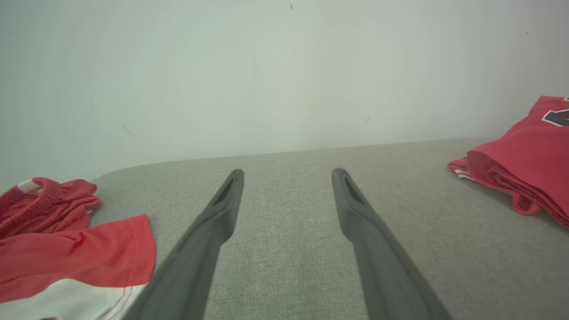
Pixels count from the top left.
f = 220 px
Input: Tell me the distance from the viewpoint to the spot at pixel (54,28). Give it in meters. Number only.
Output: 0.406
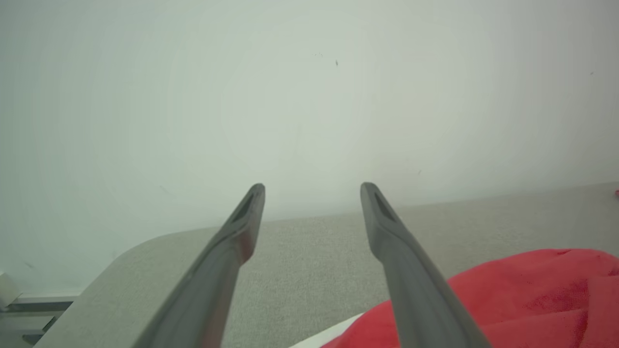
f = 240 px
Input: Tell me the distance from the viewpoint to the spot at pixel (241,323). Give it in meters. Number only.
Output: 0.227
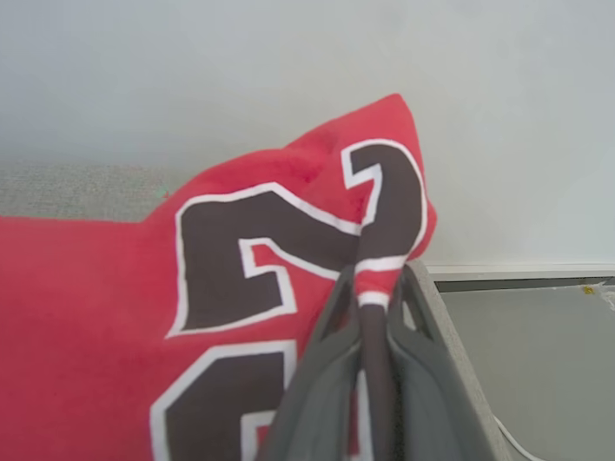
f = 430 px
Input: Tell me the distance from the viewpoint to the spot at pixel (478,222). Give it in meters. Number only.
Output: 0.540
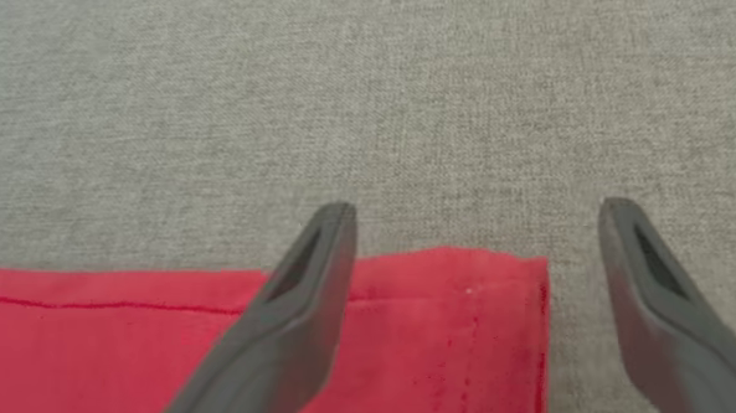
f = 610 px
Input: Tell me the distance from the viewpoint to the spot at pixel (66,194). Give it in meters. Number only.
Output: 0.171
